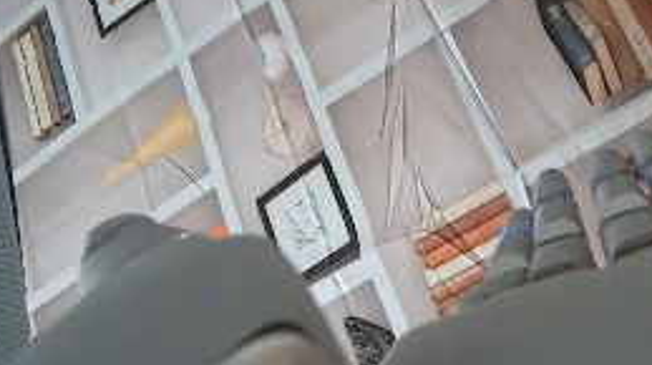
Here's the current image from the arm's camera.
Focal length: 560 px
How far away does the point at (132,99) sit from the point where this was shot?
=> That's 782 millimetres.
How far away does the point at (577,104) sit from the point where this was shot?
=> That's 474 millimetres.
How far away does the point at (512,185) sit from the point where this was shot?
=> That's 500 millimetres.
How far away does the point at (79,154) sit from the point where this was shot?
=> That's 819 millimetres.
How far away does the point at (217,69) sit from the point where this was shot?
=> That's 714 millimetres.
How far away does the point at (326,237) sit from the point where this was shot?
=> That's 605 millimetres.
